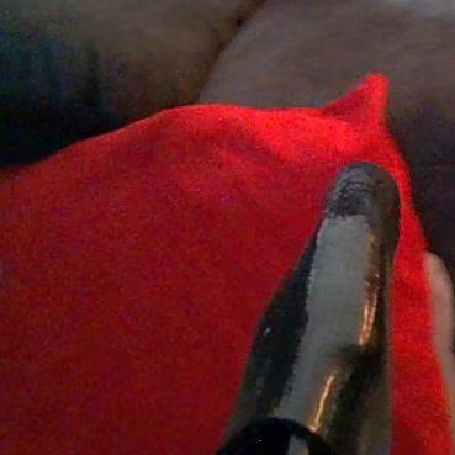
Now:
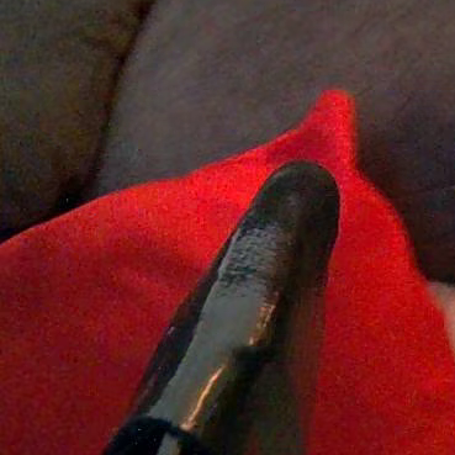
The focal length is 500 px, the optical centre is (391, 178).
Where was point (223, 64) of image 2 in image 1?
[298, 59]
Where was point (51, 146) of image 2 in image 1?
[169, 83]
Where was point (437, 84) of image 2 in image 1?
[445, 94]
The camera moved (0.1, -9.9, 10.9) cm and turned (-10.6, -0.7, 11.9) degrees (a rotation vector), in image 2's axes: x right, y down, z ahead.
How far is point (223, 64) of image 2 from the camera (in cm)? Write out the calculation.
In image 1: (298, 59)
Lens distortion: small
Without the rotation = (298, 59) rotated by (10.6, 0.7, -11.9) degrees = (265, -20)
Shift in y = -20 − 64 = -84 px
Pixels from centre = -20 − 178 = -198 px
Depth = (focal length × move down − pixels from centre × move ahead) / shift = (500 × (-9.9) − (-198) × 10.9) / (-84) = (-4950 − (-2158.2)) / (-84) = -2791.8 / (-84) = 33.2 cm
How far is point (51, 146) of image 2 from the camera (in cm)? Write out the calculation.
In image 1: (169, 83)
Lens distortion: small
Without the rotation = (169, 83) rotated by (10.6, 0.7, -11.9) degrees = (141, 35)
Shift in y = 35 − 146 = -111 px
Pixels from centre = 35 − 178 = -143 px
Depth = (focal length × move down − pixels from centre × move ahead) / shift = (500 × (-9.9) − (-143) × 10.9) / (-111) = (-4950 − (-1558.7)) / (-111) = -3391.3 / (-111) = 30.6 cm
